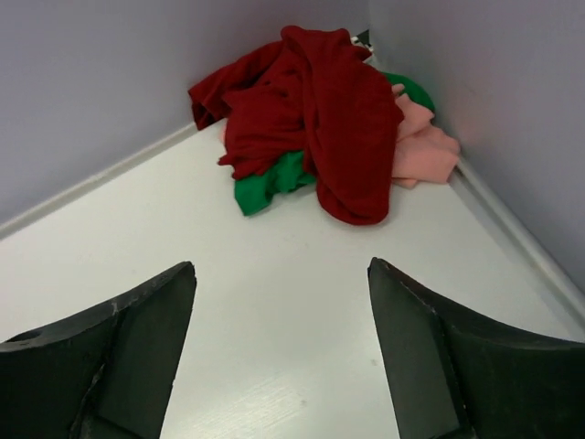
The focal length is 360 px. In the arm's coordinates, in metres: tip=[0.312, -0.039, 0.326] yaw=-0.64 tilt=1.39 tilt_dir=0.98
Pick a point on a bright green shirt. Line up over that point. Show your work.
Bright green shirt: at (270, 182)
Going straight down, the gripper lands at: (361, 364)
Error right in the picture ~ -0.096 m
Error up in the picture ~ 0.231 m
Picture right, in the arm's axes = (cos(yaw), sin(yaw)) = (cos(-0.64), sin(-0.64)) = (0.802, -0.597)
Picture up, in the arm's axes = (-sin(yaw), cos(yaw)) = (0.597, 0.802)
Move = error right * picture right + error up * picture up = -0.096 * (0.802, -0.597) + 0.231 * (0.597, 0.802) = (0.061, 0.243) m
Goal = tip + move = (0.312, -0.039) + (0.061, 0.243) = (0.373, 0.204) m
Length of the move = sqrt(0.061**2 + 0.243**2) = 0.251 m
Lined up to begin with (within 0.02 m)? 0.251 >= 0.02, so no
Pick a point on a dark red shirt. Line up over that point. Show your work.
Dark red shirt: at (315, 119)
Going straight down, the gripper lands at: (361, 364)
Error right in the picture ~ -0.014 m
Error up in the picture ~ 0.249 m
Picture right, in the arm's axes = (cos(yaw), sin(yaw)) = (cos(-0.64), sin(-0.64)) = (0.802, -0.597)
Picture up, in the arm's axes = (-sin(yaw), cos(yaw)) = (0.597, 0.802)
Move = error right * picture right + error up * picture up = -0.014 * (0.802, -0.597) + 0.249 * (0.597, 0.802) = (0.137, 0.208) m
Goal = tip + move = (0.312, -0.039) + (0.137, 0.208) = (0.449, 0.169) m
Length of the move = sqrt(0.137**2 + 0.208**2) = 0.249 m
Lined up to begin with (within 0.02 m)? 0.249 >= 0.02, so no
